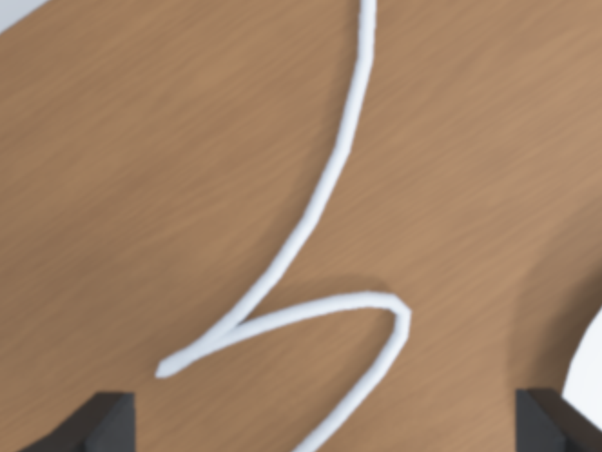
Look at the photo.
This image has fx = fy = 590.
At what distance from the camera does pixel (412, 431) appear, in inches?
Maybe 11.5 inches.
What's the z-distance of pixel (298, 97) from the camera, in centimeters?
It's roughly 27.3 centimeters from the lens.
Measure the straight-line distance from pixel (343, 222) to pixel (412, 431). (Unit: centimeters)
They're about 10.6 centimeters apart.
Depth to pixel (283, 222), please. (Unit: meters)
About 0.281 meters from the camera.
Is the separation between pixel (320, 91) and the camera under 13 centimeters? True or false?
False
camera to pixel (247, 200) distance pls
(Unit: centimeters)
Somewhere near 28.0 centimeters.
